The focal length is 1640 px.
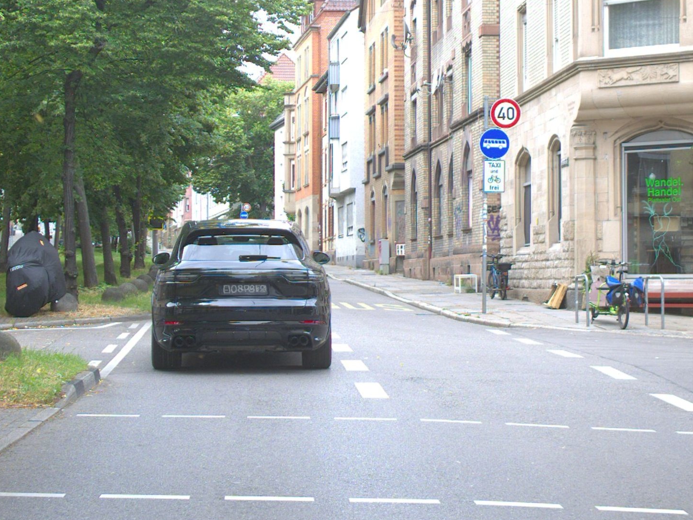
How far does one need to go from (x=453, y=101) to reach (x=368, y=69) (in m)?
22.8

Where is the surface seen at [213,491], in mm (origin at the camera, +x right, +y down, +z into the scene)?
(-774, 1340, 9561)

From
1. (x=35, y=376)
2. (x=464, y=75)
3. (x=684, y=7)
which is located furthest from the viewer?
(x=464, y=75)

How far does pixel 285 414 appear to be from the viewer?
1372 centimetres

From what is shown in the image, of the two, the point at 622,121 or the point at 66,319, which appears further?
the point at 622,121

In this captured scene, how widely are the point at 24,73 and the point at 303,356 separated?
56.4 ft

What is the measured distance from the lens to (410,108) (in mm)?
64783

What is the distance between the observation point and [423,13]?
6034 cm

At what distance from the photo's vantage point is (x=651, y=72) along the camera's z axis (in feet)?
104

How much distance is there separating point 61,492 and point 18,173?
1351 inches

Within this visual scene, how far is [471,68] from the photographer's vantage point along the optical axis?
161ft

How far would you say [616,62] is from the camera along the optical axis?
32070 mm

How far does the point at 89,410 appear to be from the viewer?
45.1ft

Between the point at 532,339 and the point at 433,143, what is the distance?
1303 inches

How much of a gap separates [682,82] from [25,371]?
19.5m

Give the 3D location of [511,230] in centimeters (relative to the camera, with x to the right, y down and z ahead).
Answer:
(449, -80, 4483)

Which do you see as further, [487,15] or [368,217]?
[368,217]

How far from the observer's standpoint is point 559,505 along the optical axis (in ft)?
31.1

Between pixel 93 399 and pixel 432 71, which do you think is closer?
pixel 93 399

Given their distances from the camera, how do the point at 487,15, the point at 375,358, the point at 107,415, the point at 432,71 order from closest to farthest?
the point at 107,415 < the point at 375,358 < the point at 487,15 < the point at 432,71

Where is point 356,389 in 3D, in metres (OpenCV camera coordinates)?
(0.09, 1.25, 15.93)

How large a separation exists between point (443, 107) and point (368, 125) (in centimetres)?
2173

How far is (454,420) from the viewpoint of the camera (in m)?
13.6
